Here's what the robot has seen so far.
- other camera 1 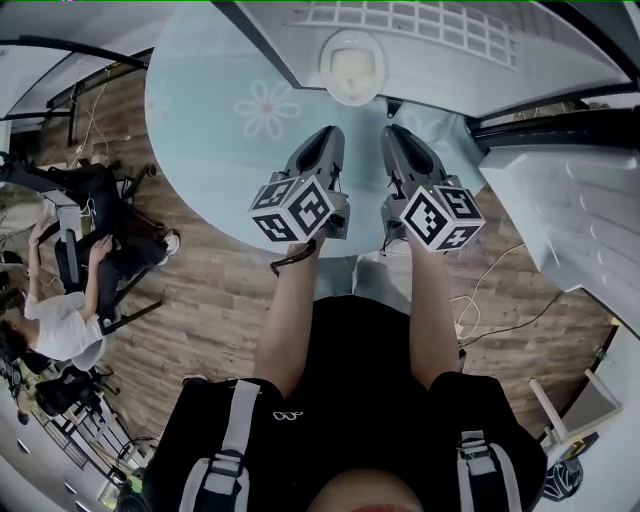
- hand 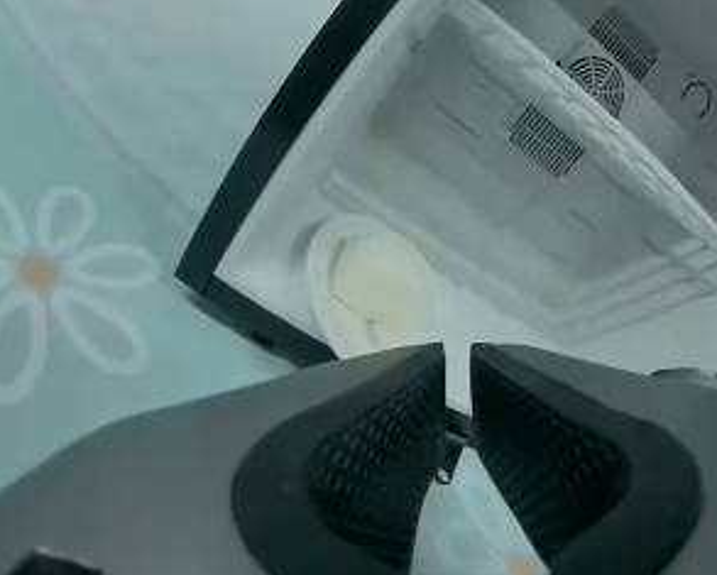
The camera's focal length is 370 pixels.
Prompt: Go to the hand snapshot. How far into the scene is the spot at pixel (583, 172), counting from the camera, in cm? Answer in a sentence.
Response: From the lens, the spot at pixel (583, 172) is about 34.3cm away.

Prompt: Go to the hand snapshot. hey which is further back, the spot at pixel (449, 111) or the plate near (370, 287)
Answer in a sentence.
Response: Given the spot at pixel (449, 111) and the plate near (370, 287), the farther one from the lens is the spot at pixel (449, 111).

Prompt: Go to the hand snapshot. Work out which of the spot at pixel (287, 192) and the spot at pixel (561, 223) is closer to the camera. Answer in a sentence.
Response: Comparing the spot at pixel (287, 192) with the spot at pixel (561, 223), the nearer to the camera is the spot at pixel (287, 192).

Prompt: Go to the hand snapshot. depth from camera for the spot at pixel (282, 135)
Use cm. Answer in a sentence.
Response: The spot at pixel (282, 135) has a depth from the camera of 17.4cm.

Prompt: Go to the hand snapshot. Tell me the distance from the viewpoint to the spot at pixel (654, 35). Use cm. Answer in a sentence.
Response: The picture puts the spot at pixel (654, 35) at a depth of 24.1cm.

